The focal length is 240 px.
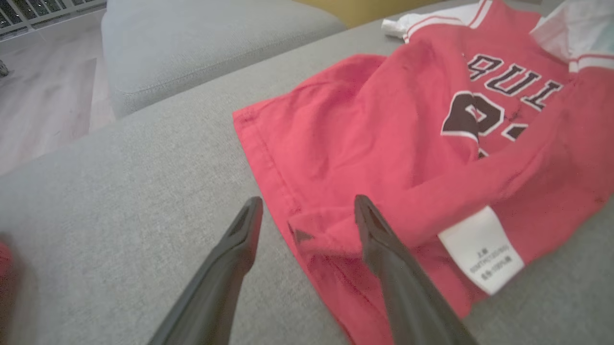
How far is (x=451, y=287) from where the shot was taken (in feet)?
0.344

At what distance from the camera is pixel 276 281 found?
0.123 m

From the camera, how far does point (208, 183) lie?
0.171m

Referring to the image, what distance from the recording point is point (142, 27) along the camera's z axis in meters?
0.589

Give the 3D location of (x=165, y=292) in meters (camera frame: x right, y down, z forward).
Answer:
(-0.077, 0.060, 0.124)

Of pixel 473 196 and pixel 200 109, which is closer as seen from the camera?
pixel 473 196

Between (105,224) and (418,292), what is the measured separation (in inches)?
7.68

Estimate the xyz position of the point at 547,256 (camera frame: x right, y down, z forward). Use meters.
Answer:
(0.133, 0.041, 0.123)

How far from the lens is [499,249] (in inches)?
3.90

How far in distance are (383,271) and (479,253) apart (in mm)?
55

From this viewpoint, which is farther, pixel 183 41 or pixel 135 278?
pixel 183 41

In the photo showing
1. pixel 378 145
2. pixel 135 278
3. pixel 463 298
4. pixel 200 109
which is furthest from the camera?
pixel 200 109

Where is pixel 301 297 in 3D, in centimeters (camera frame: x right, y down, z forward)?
(-0.3, 5.9, 11.8)

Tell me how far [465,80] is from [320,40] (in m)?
0.246

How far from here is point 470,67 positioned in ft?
0.724

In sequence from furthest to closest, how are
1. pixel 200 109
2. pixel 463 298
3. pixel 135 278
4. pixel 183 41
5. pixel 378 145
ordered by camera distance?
pixel 183 41
pixel 200 109
pixel 378 145
pixel 135 278
pixel 463 298

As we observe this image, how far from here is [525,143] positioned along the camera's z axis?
4.83 inches

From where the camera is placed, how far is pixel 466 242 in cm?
10.1

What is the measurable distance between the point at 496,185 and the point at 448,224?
0.099 feet

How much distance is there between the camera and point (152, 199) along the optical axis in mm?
167

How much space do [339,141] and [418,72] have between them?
0.340ft

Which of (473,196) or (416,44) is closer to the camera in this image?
(473,196)

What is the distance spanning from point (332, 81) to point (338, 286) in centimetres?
16.2
